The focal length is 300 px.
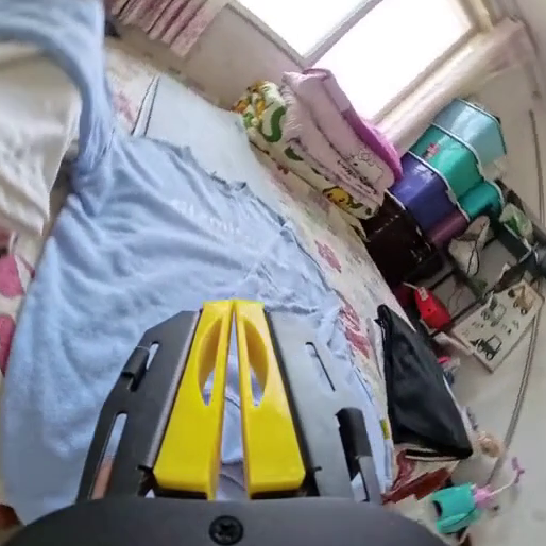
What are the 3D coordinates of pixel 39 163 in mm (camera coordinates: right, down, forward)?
(-219, -112, 221)

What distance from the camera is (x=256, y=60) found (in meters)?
1.903

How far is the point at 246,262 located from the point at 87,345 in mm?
386

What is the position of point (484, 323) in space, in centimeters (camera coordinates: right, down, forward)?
(181.2, 38.6, 218.6)

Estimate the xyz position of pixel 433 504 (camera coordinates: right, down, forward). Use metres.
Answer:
(1.270, 1.660, 1.648)

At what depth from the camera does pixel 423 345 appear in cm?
100.1

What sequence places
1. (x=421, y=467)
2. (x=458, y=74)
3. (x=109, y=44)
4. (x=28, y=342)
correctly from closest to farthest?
(x=28, y=342) → (x=421, y=467) → (x=109, y=44) → (x=458, y=74)

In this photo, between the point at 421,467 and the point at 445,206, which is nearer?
the point at 421,467

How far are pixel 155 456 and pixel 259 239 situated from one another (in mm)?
696

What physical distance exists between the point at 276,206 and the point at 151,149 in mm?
511

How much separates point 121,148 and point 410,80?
9.642ft

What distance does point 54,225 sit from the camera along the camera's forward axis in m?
0.337

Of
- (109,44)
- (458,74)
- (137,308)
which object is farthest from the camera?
(458,74)

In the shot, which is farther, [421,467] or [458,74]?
[458,74]

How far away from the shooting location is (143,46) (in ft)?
5.208

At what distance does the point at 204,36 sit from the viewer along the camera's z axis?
1695 mm

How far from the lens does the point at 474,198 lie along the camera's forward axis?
2268mm

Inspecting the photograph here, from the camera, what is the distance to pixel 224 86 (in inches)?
77.75

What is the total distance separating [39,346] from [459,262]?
2777mm

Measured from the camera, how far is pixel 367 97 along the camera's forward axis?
247.7cm

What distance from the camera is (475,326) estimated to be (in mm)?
2212

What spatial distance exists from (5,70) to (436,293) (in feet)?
10.453
